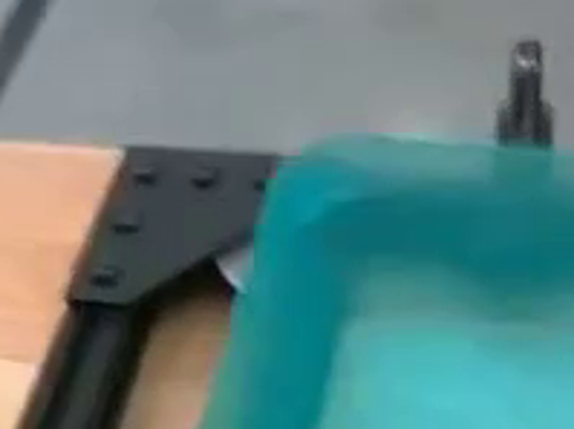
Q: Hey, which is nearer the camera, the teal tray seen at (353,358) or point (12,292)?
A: The teal tray seen at (353,358)
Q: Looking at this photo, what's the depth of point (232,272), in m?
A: 0.278 m
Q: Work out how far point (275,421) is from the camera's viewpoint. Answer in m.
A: 0.232 m
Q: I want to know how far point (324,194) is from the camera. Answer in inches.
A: 9.6 in
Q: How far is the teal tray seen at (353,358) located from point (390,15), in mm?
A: 1338 mm
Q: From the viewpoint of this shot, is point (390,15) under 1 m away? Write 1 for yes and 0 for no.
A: 0
